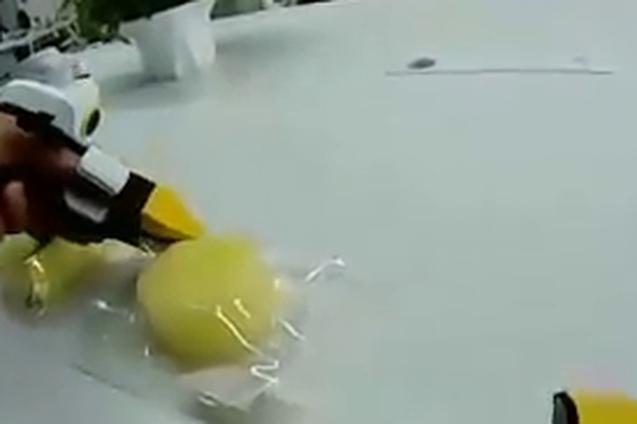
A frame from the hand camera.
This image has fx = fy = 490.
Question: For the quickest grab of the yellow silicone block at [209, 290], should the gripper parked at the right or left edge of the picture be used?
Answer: Left

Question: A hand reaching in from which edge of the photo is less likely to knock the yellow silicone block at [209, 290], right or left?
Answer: Right

